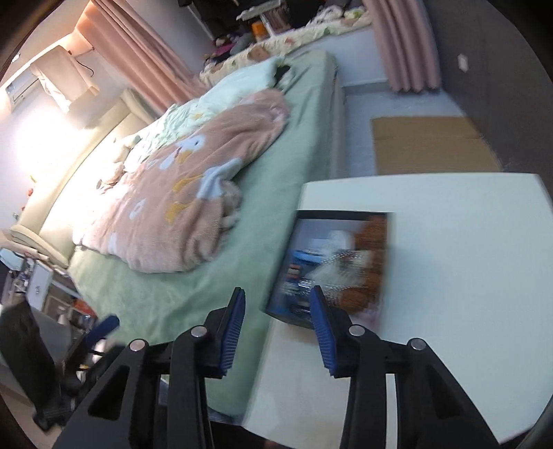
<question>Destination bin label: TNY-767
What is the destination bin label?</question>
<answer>The destination bin label is TNY-767.</answer>
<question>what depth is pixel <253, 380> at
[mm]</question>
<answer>217</answer>
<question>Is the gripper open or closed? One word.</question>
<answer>Open</answer>
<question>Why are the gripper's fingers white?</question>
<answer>They aren't white; they're black.</answer>
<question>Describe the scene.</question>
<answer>A bedroom is seen from above a white table that holds a dark-rimmed open box with assorted items inside. Behind it is a bed with a pale green sheet and a rumpled pink patterned blanket, with pink curtains further back. Black gripper fingers reach in from the bottom of the view.</answer>
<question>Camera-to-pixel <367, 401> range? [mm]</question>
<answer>42</answer>
